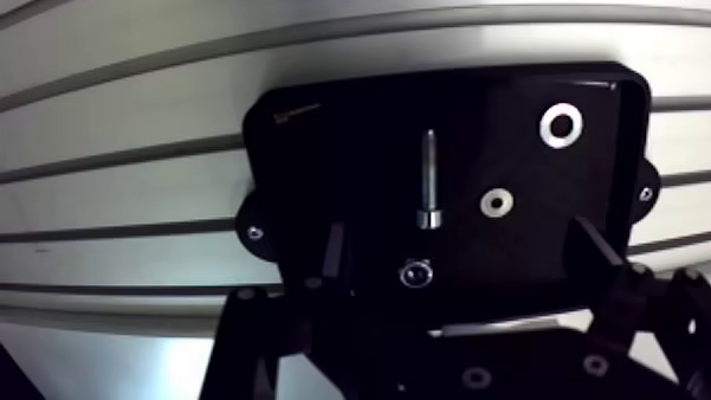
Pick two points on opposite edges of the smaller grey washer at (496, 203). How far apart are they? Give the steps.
Physical size ~ 1.9 cm
Edge pixels: (479, 203), (514, 203)
Apparent size = 514 - 479 = 35 px
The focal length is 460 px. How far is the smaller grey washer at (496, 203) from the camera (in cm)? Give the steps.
Distance = focal length * physical size / apparent size = 460 * 1.9 / 35 = 25.0 cm
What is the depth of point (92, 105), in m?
0.217
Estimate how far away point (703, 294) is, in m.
0.108
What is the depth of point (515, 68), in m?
0.204
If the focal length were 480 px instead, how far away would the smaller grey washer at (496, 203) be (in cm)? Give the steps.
Distance = focal length * physical size / apparent size = 480 * 1.9 / 35 = 26.1 cm
